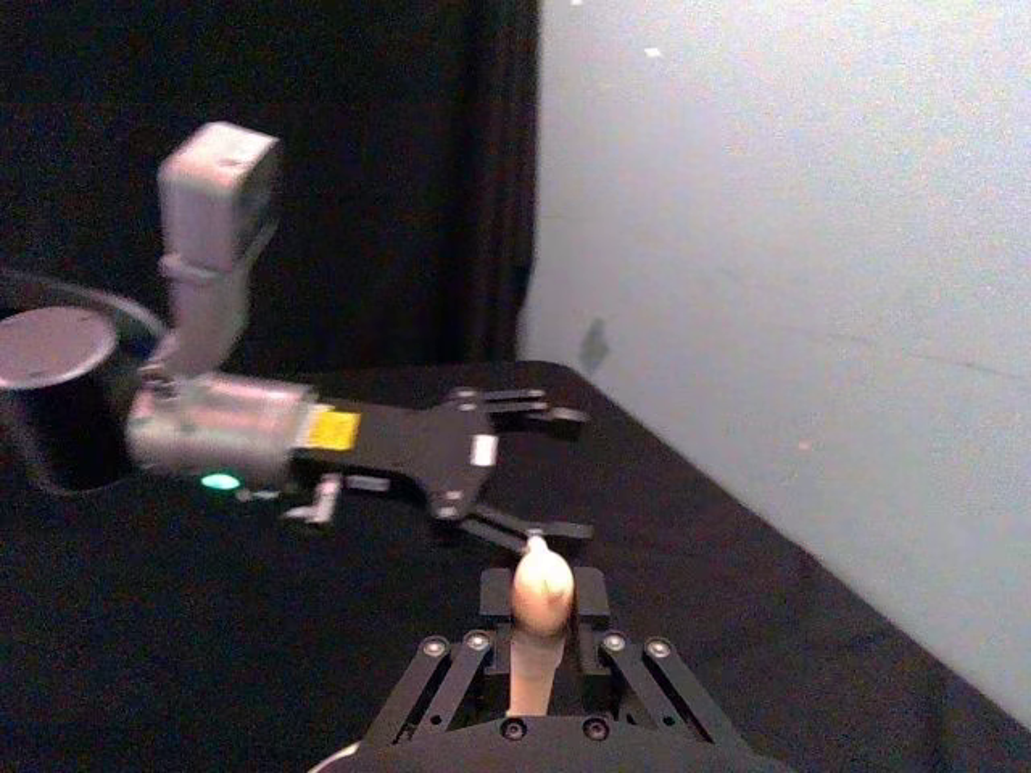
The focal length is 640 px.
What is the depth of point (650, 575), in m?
0.450
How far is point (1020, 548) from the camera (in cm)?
35.2
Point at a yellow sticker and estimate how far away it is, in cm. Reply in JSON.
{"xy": [334, 427], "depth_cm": 32.1}
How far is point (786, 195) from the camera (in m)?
0.488
